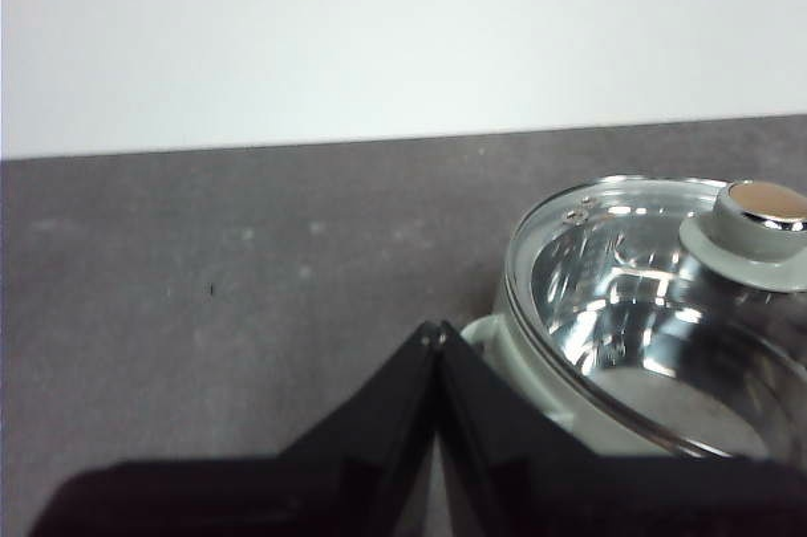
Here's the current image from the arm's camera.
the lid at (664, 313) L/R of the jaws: right
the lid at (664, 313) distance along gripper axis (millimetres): 250
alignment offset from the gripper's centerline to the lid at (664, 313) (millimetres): right 157 and down 133
